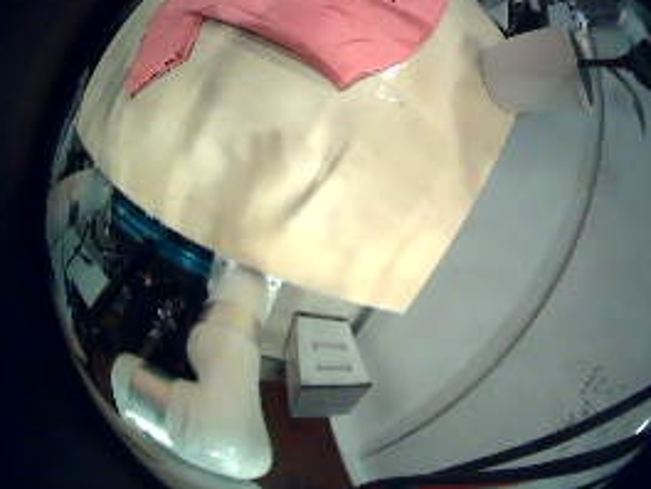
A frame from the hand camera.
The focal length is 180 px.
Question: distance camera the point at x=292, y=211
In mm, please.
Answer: Approximately 284 mm.

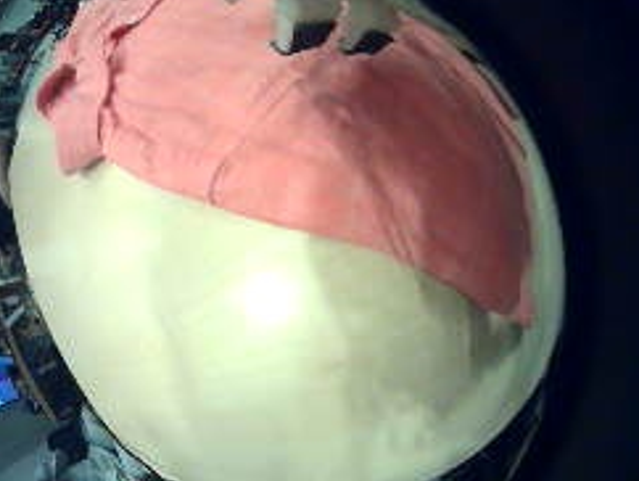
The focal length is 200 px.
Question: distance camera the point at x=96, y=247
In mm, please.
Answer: Approximately 83 mm.

